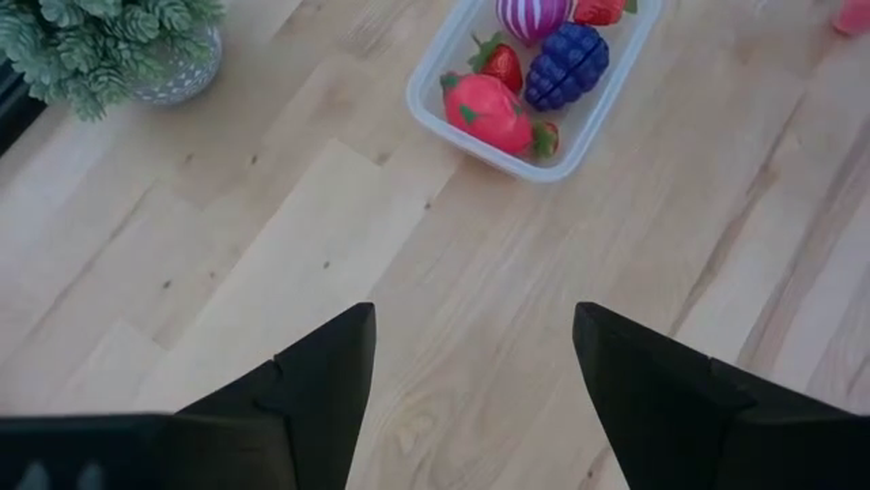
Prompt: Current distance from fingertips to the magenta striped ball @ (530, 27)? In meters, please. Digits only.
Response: 0.271

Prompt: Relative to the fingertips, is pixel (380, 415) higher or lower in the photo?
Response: lower

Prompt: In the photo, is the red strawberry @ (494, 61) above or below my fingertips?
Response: above

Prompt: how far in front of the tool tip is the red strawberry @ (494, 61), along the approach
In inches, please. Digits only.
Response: 9.5

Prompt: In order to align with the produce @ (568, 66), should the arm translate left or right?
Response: right

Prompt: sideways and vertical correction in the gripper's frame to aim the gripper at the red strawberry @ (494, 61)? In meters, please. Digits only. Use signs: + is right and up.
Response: [0.028, 0.074]

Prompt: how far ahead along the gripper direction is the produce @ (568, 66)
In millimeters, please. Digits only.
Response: 224

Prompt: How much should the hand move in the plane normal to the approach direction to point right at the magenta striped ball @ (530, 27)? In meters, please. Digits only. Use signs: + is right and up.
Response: [0.054, 0.096]

